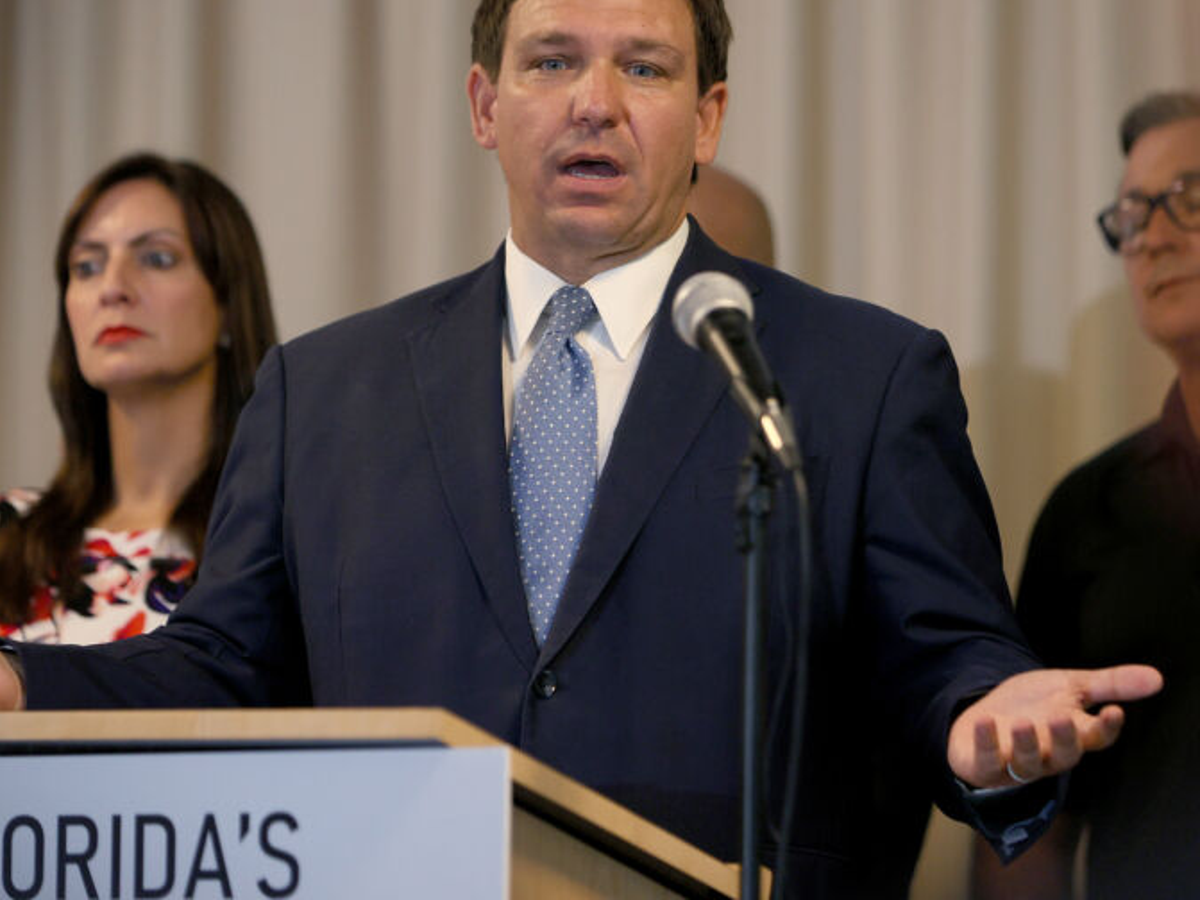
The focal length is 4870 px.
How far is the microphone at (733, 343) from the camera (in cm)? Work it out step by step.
Opposite edges: (672, 298), (800, 462)
Physical size across the view ≈ 12.2 cm
Size in pixels = √((800 - 672)² + (462 - 298)²) = 208 px
Depth = focal length × physical size / size in pixels = 4870 × 12.2 / 208 = 285.6 cm
